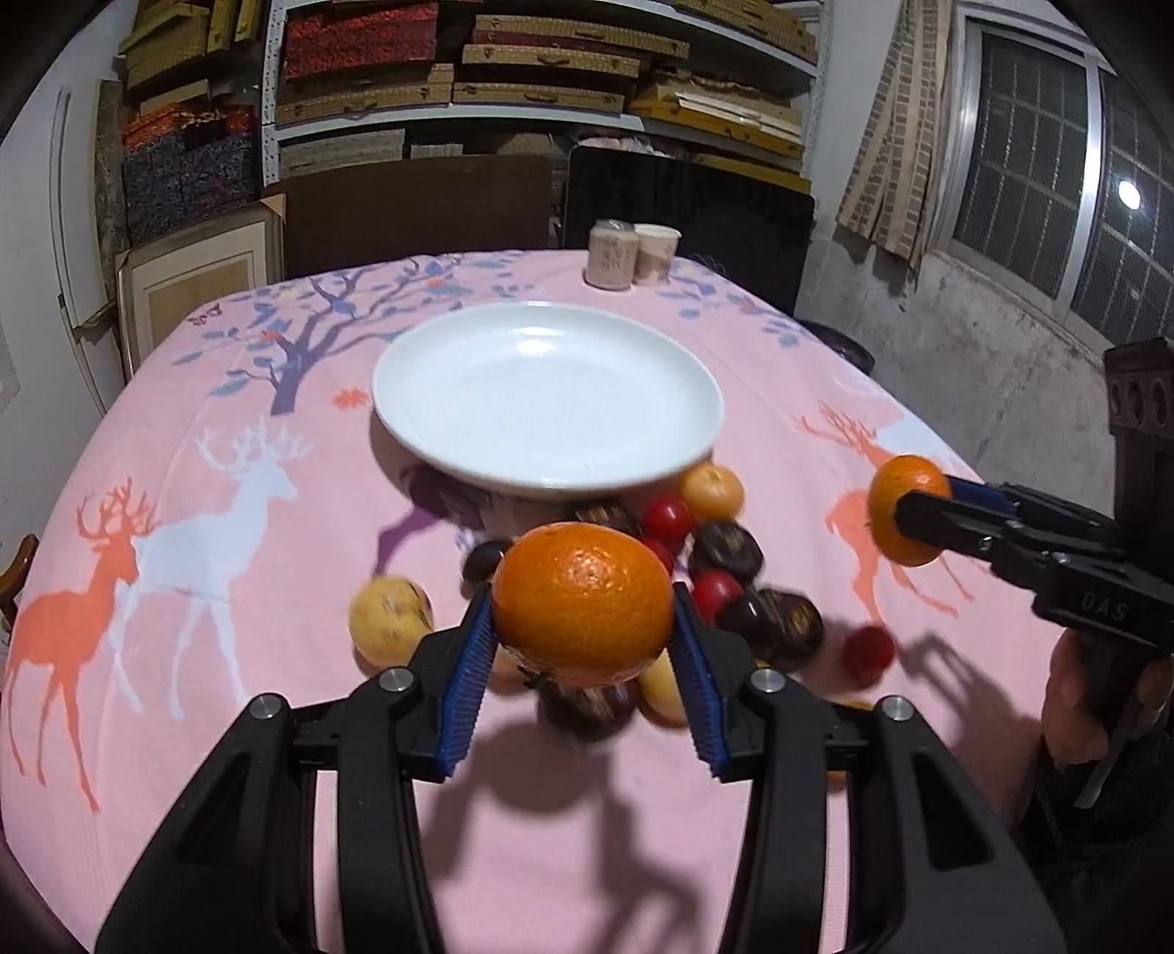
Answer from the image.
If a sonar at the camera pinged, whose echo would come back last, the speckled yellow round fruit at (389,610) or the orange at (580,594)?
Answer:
The speckled yellow round fruit
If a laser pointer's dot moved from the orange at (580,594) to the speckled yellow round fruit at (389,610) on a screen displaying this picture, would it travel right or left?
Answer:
Left
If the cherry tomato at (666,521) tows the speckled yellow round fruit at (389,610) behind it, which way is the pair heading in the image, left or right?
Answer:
Right
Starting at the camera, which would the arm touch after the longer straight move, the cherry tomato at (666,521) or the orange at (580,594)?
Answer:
The cherry tomato
